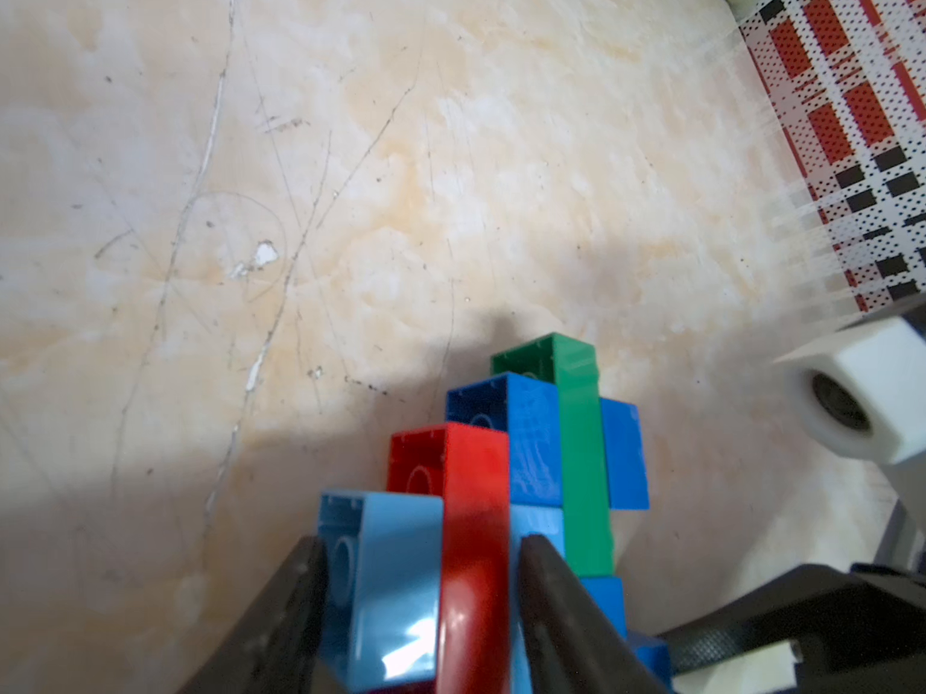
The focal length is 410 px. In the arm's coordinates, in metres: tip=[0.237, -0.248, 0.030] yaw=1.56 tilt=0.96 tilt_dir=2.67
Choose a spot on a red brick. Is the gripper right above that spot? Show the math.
Red brick: at (467, 490)
Going straight down, the gripper lands at: (420, 558)
Gap right in the image ≈ 0.005 m
Gap up in the image ≈ 0.014 m
Image right, in the arm's axes = (cos(yaw), sin(yaw)) = (cos(1.56), sin(1.56)) = (0.011, 1.000)
Image up, in the arm's axes = (-sin(yaw), cos(yaw)) = (-1.000, 0.011)
Move = gap right × image right + gap up × image up = 0.005 × (0.011, 1.000) + 0.014 × (-1.000, 0.011) = (-0.014, 0.005) m
New position = tip + move = (0.237, -0.248) + (-0.014, 0.005) = (0.223, -0.243) m
Distance to move = √((-0.014)² + 0.005²) = 0.015 m
Lined up (within 0.02 m)? 0.015 < 0.02, so yes
